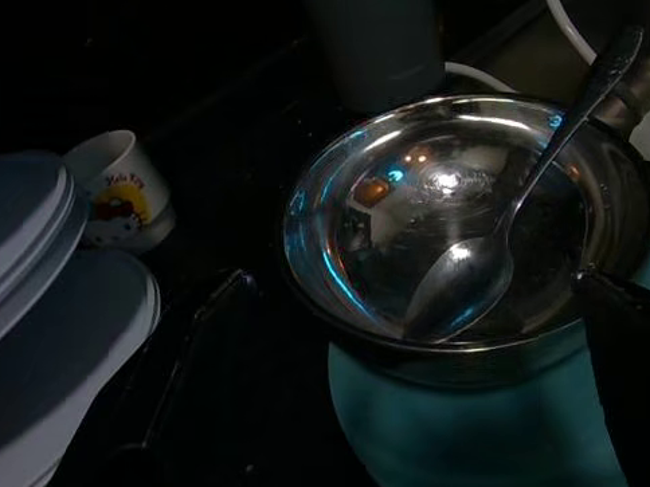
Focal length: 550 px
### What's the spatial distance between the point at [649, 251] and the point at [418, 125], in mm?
139

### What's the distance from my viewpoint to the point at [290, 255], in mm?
261

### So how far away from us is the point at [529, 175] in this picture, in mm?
265

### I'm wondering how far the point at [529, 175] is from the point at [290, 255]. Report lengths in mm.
126

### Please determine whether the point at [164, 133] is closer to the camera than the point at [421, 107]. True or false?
false

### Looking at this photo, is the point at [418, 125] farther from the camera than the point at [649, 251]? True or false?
true

